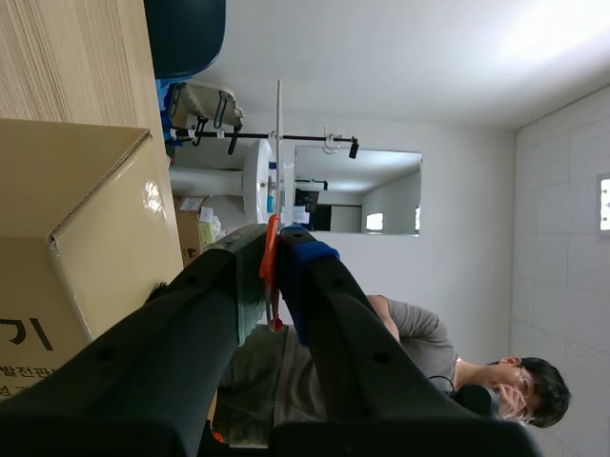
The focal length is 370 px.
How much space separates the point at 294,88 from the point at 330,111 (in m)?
0.39

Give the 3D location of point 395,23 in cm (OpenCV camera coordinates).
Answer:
(33.3, -80.3, 146.1)

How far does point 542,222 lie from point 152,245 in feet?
8.05

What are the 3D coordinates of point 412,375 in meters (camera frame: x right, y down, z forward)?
(0.017, 0.025, 0.063)

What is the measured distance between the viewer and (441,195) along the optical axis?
2.49 m

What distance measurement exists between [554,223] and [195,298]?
2.46m

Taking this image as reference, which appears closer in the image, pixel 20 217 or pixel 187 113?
pixel 20 217

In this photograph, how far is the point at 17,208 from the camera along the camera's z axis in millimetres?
133

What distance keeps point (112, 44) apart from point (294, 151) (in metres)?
2.19

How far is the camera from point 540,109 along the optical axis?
2.12 m

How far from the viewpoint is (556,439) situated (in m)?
2.00

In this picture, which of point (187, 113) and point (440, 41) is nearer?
point (440, 41)

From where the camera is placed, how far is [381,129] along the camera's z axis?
8.216 feet

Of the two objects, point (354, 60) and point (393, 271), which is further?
point (393, 271)

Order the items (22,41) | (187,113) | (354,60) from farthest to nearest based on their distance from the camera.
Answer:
(187,113), (354,60), (22,41)

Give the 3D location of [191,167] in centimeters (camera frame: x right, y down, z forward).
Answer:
(-78.2, -38.6, 243.0)

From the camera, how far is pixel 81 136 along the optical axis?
0.606ft

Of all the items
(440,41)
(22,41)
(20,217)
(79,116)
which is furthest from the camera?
(440,41)

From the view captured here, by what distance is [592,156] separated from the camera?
185.5 centimetres

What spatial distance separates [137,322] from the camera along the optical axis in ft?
0.23

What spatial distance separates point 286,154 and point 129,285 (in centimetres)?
239.7

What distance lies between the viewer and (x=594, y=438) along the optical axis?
69.99 inches

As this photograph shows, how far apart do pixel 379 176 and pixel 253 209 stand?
107.6 centimetres
